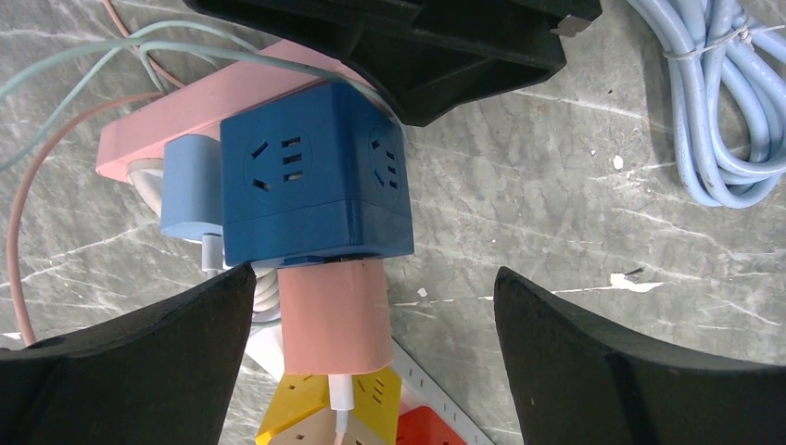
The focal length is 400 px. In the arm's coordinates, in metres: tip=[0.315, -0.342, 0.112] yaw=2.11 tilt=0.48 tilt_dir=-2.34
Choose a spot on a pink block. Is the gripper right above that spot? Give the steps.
Pink block: pixel (334, 292)
Spot straight below the gripper: (379, 261)
Offset right in the image ~ -0.015 m
Offset up in the image ~ -0.008 m
Image right, in the arm's axes = (cos(yaw), sin(yaw)) = (cos(2.11), sin(2.11)) = (-0.513, 0.858)
Image up, in the arm's axes = (-sin(yaw), cos(yaw)) = (-0.858, -0.513)
Move = offset right * image right + offset up * image up = -0.015 * (-0.513, 0.858) + (-0.008) * (-0.858, -0.513) = (0.015, -0.009) m
Goal = tip + move = (0.315, -0.342) + (0.015, -0.009) = (0.330, -0.351) m
Distance to move = sqrt(0.015**2 + (-0.009)**2) = 0.017 m
Lined up (within 0.02 m)? 0.017 < 0.02, so yes
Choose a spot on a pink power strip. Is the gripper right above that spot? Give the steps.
Pink power strip: pixel (189, 111)
Spot straight below the gripper: (379, 261)
Offset right in the image ~ -0.089 m
Offset up in the image ~ 0.050 m
Image right, in the arm's axes = (cos(yaw), sin(yaw)) = (cos(2.11), sin(2.11)) = (-0.513, 0.858)
Image up, in the arm's axes = (-sin(yaw), cos(yaw)) = (-0.858, -0.513)
Move = offset right * image right + offset up * image up = -0.089 * (-0.513, 0.858) + 0.050 * (-0.858, -0.513) = (0.003, -0.102) m
Goal = tip + move = (0.315, -0.342) + (0.003, -0.102) = (0.318, -0.444) m
Distance to move = sqrt(0.003**2 + (-0.102)**2) = 0.102 m
Lined up (within 0.02 m)? 0.102 >= 0.02, so no
